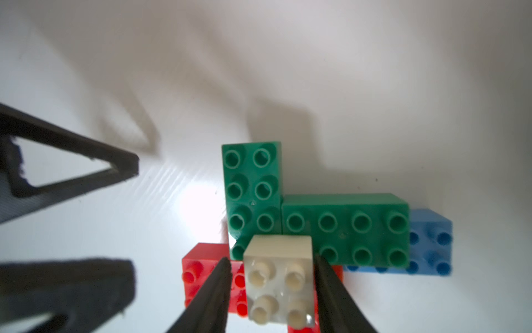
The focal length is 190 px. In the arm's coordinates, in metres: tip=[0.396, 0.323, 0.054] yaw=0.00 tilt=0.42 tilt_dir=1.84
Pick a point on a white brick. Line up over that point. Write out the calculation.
White brick: pixel (277, 277)
Spot straight below the gripper: (267, 271)
Gap right in the picture ≈ 0.006 m
Gap up in the picture ≈ 0.006 m (measured parallel to the ground, though from here the point appears below the landing spot)
Picture right, in the arm's axes = (cos(yaw), sin(yaw)) = (cos(0.00), sin(0.00)) = (1.000, 0.000)
Picture up, in the arm's axes = (-sin(yaw), cos(yaw)) = (0.000, 1.000)
Move = gap right · picture right + gap up · picture up = 0.006 · (1.000, 0.000) + 0.006 · (0.000, 1.000) = (0.006, 0.006) m
New position = tip + move = (0.396, 0.323) + (0.006, 0.006) = (0.402, 0.329) m
Distance to move = √(0.006² + 0.006²) = 0.008 m
Already lined up (within 0.02 m)? 0.008 < 0.02, so yes
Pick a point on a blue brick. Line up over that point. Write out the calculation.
Blue brick: pixel (429, 242)
Spot straight below the gripper: (267, 271)
Gap right in the picture ≈ 0.091 m
Gap up in the picture ≈ 0.009 m
Picture right, in the arm's axes = (cos(yaw), sin(yaw)) = (cos(0.00), sin(0.00)) = (1.000, 0.000)
Picture up, in the arm's axes = (-sin(yaw), cos(yaw)) = (0.000, 1.000)
Move = gap right · picture right + gap up · picture up = 0.091 · (1.000, 0.000) + 0.009 · (0.000, 1.000) = (0.091, 0.009) m
New position = tip + move = (0.396, 0.323) + (0.091, 0.009) = (0.487, 0.332) m
Distance to move = √(0.091² + 0.009²) = 0.091 m
Already lined up (within 0.02 m)? 0.091 ≥ 0.02, so no
